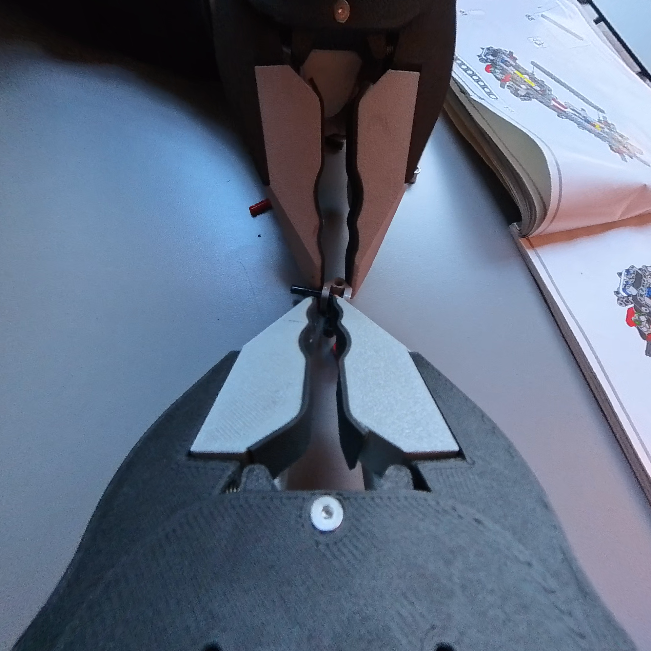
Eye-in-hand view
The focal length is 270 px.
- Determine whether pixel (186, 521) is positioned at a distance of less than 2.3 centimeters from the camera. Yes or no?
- No
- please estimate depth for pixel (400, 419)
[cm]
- 7.2 centimeters
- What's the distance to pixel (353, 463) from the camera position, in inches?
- 5.3 inches
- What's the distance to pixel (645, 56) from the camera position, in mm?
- 277 millimeters
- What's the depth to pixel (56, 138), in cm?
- 17.6 centimeters
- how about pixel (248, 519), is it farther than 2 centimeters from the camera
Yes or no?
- Yes
